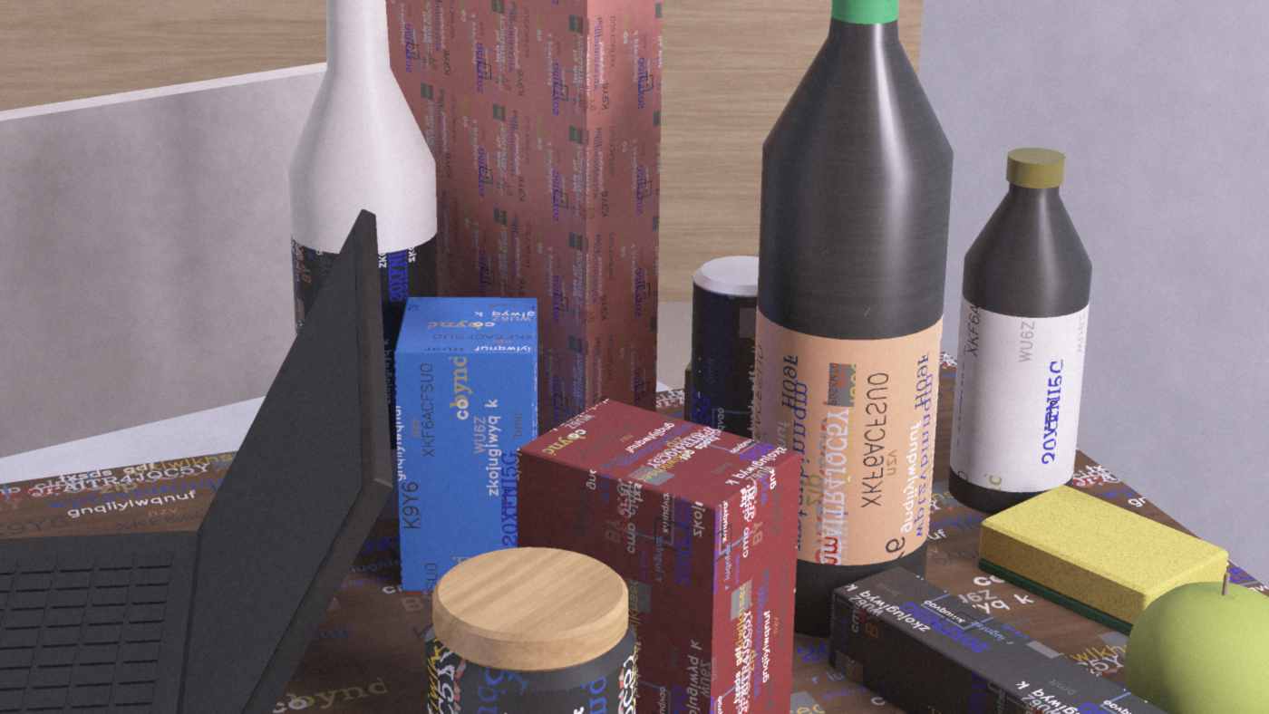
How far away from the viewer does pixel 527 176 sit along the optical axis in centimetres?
116.7

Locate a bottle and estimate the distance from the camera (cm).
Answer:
[1021,343], 118.3 cm

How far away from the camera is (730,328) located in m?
1.168

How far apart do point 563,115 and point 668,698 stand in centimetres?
34.8

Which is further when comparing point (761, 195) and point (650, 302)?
point (650, 302)

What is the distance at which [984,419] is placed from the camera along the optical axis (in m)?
1.206

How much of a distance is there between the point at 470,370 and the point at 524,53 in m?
0.171

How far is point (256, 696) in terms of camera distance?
0.854 metres

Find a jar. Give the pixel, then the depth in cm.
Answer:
[530, 636], 78.0 cm

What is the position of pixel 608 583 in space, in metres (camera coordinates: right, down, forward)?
(-0.009, 0.081, 0.816)

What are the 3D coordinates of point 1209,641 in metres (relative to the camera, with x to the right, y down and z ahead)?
(0.245, 0.121, 0.965)

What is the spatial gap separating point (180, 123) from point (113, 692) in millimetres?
510

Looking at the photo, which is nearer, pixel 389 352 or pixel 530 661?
pixel 530 661

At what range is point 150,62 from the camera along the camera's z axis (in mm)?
3553

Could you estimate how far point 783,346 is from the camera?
1.052 meters

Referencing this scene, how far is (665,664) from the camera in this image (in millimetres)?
902

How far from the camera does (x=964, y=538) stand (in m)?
1.195

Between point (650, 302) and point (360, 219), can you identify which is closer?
point (360, 219)

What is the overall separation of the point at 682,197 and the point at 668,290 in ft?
0.532
